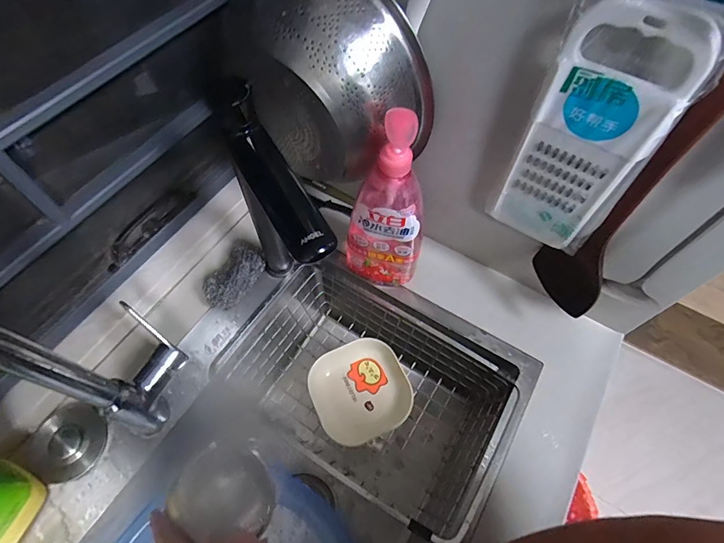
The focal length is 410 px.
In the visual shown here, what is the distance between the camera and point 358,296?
62.9 centimetres

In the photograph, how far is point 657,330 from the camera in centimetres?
145.3

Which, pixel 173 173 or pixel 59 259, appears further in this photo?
pixel 173 173

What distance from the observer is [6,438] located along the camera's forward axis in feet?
1.585

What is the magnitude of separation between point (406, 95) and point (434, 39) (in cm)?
7.0

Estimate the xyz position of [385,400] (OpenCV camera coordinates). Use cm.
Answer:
(3.7, 19.7, 62.5)

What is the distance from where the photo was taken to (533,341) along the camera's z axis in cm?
57.9

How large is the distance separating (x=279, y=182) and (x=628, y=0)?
295 millimetres

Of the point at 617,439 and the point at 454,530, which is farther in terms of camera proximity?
the point at 617,439

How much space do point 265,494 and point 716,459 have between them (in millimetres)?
1524

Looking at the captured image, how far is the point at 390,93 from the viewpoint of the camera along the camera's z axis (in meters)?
0.418

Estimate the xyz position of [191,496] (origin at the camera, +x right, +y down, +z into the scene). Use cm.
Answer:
(-20.3, 26.8, 48.5)

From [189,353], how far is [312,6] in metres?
0.450

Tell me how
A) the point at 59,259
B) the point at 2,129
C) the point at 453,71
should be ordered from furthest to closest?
1. the point at 59,259
2. the point at 453,71
3. the point at 2,129

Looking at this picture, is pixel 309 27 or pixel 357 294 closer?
pixel 309 27

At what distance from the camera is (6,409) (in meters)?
0.485

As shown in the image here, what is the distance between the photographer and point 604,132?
0.348 m

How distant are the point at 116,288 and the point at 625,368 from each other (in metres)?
1.573

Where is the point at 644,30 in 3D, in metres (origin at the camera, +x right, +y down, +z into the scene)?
(0.198, -0.169, 0.285)

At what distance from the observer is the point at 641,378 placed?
141.8 cm

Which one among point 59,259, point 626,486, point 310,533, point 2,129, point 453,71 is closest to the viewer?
point 2,129

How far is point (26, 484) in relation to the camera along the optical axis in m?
0.441

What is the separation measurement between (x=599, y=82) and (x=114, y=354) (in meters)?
0.631
